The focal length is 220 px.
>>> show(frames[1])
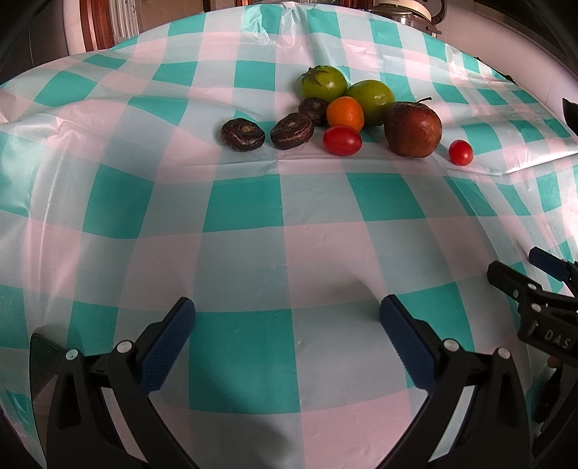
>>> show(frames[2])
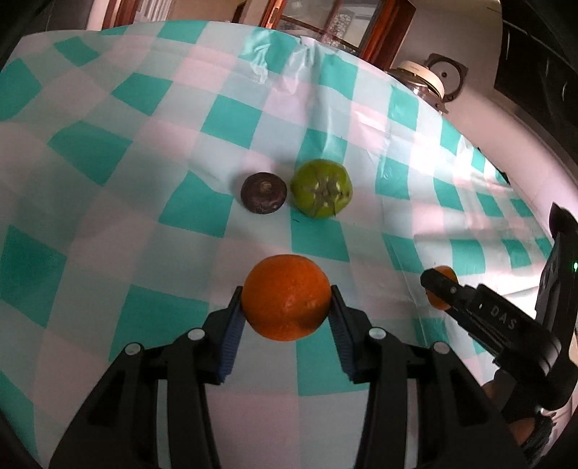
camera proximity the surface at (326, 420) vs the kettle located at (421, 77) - the surface at (326, 420)
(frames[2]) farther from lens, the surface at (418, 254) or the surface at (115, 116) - the surface at (418, 254)
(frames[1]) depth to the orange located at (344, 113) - 198 mm
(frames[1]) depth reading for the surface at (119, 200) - 145 mm
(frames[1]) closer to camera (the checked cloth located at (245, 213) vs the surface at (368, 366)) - the surface at (368, 366)
